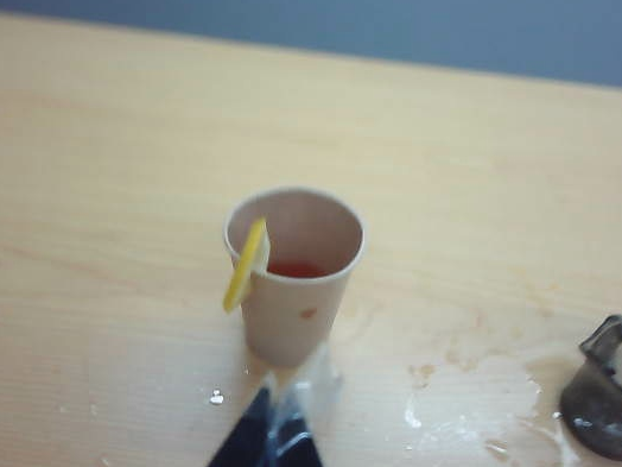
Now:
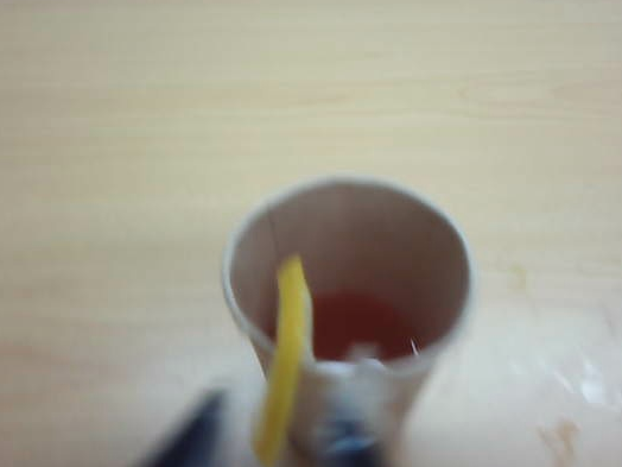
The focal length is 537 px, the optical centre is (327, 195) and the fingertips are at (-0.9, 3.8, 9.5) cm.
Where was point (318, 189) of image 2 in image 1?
[289, 192]
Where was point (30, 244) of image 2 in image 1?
[100, 206]
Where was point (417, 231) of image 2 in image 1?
[341, 223]
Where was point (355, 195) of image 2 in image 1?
[310, 199]
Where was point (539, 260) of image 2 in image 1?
[442, 272]
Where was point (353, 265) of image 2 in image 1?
[305, 243]
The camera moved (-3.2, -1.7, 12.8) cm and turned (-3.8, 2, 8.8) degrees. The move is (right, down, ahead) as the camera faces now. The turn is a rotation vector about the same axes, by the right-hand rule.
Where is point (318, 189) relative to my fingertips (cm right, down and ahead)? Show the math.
Same point in image 1: (289, 192)
Lens distortion: small
Corrected for the turn = (289, 192) rotated by (3.8, -2, -8.8) degrees = (267, 164)
Parallax in x = 267 - 318 = -51 px
Pixels from centre = 267 - 327 = -60 px
Depth = (focal length * move right - pixels from centre * move ahead) / parallax = (537 * (-3.2) - (-60) * 12.8) / (-51) = (-1718.4 - (-768)) / (-51) = -950.4 / (-51) = 18.6 cm
Right of the camera = (x - centre x) * depth / focal length = (318 - 327) * 18.6 / 537 = -0.3 cm
Down from the camera = (y - centre y) * depth / focal length = (189 - 195) * 18.6 / 537 = -0.2 cm
From the fingertips = (right, down, depth) - fingertips = (-0.3, -0.2, 18.6) - (-0.9, 3.8, 9.5) = (0.6, -4.0, 9.1) cm
If I closed now, would that point be between the fingertips? no
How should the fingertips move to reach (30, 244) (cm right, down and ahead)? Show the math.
Same point in image 1: (100, 206)
Lens distortion: small
Corrected for the turn = (100, 206) rotated by (3.8, -2, -8.8) degrees = (80, 207)
Parallax in x = 80 - 30 = 50 px
Pixels from centre = 80 - 327 = -247 px
Depth = (focal length * move right - pixels from centre * move ahead) / parallax = (537 * (-3.2) - (-247) * 12.8) / 50 = (-1718.4 - (-3161.6)) / 50 = 1443.2 / 50 = 28.9 cm
Right of the camera = (x - centre x) * depth / focal length = (30 - 327) * 28.9 / 537 = -16.0 cm
Down from the camera = (y - centre y) * depth / focal length = (244 - 195) * 28.9 / 537 = 2.6 cm
From the fingertips = (right, down, depth) - fingertips = (-16.0, 2.6, 28.9) - (-0.9, 3.8, 9.5) = (-15.1, -1.2, 19.4) cm
If I closed now, would that point be between the fingertips? no
